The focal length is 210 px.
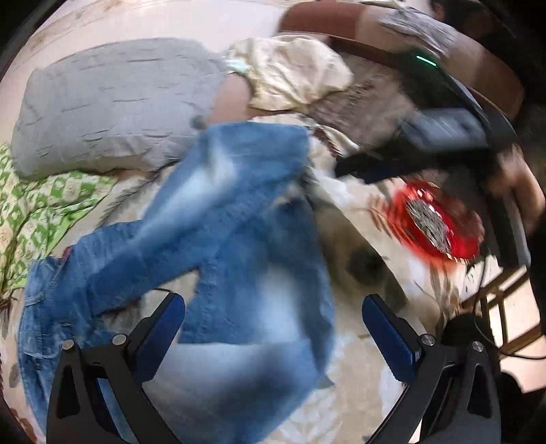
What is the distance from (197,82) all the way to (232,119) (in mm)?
188

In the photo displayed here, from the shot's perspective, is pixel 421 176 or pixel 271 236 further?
pixel 421 176

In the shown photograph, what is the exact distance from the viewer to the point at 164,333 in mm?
82

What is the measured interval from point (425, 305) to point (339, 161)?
0.253 m

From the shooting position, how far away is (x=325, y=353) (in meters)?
0.171

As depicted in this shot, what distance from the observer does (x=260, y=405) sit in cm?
13.5

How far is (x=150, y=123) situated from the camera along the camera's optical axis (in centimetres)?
30.7

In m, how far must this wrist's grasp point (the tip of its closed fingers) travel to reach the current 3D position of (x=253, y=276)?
0.116

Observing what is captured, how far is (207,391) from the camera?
0.141 meters

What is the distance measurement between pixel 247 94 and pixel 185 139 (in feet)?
1.017

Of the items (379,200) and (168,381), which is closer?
(168,381)

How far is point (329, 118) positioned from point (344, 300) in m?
0.560

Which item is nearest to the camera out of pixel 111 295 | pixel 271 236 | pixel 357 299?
pixel 111 295

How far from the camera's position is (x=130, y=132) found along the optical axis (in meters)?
0.290

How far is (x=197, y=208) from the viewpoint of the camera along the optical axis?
23.4cm

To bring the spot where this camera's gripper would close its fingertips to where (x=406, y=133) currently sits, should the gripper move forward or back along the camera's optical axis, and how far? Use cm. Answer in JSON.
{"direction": "back", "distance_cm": 3.8}

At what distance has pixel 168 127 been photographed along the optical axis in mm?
328

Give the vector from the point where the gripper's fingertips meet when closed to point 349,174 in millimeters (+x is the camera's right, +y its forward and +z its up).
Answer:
(57, 10, 78)

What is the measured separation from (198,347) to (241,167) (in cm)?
23.8

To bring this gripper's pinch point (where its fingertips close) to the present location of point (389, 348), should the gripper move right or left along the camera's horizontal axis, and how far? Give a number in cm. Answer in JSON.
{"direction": "right", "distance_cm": 5.2}

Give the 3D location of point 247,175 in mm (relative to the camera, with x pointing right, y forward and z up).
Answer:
(-36, 300, 88)

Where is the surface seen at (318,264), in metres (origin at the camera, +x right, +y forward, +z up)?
(0.048, 0.215, -0.031)

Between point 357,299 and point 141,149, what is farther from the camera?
point 141,149

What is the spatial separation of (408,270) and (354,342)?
15.1 centimetres

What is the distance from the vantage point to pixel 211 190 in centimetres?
24.3

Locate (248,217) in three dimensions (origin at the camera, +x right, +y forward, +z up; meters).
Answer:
(-0.033, 0.295, 0.024)

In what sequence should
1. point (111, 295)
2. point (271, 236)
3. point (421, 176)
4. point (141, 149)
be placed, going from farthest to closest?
point (421, 176) → point (141, 149) → point (271, 236) → point (111, 295)
